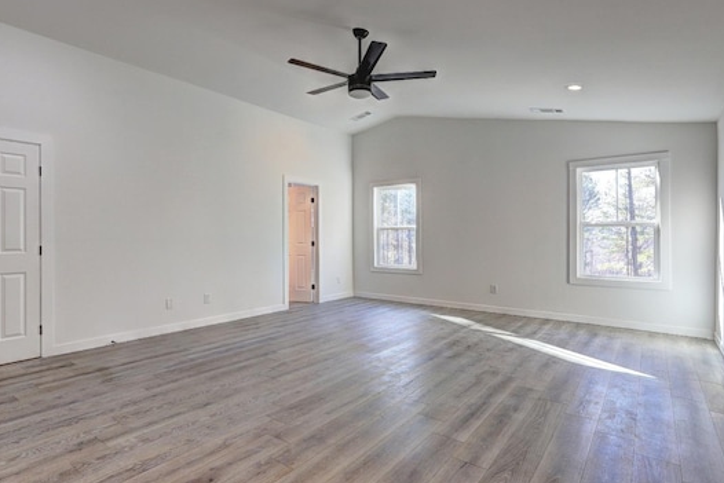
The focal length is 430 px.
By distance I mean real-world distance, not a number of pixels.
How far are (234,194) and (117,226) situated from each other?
1.64m

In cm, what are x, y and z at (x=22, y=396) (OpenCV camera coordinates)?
(-253, 116, 311)

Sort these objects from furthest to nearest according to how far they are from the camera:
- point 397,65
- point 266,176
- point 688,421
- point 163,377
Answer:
point 266,176 → point 397,65 → point 163,377 → point 688,421

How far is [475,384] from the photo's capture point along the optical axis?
347cm

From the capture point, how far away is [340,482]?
2086mm

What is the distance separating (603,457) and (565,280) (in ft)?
13.0

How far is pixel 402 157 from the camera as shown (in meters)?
7.43

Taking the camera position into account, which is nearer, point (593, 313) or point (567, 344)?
point (567, 344)

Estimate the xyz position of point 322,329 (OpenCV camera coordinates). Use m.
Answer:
(-0.50, 1.10, 5.34)

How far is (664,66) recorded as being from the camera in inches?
134

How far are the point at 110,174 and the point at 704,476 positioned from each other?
5.39m

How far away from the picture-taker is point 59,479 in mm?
2057

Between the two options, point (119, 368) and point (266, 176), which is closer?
point (119, 368)

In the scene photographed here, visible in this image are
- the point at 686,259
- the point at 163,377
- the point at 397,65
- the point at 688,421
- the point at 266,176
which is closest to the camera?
the point at 688,421

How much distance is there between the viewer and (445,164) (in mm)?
6979

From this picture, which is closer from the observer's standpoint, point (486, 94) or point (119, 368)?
point (119, 368)

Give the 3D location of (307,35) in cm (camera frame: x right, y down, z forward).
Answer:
(-50, -189, 386)

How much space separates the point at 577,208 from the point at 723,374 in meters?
2.62

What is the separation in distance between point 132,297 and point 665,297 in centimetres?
630

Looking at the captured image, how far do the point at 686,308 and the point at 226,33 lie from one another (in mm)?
5956

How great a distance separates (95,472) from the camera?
2121mm

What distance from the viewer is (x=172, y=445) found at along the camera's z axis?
2.42 metres

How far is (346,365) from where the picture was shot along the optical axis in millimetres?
3909
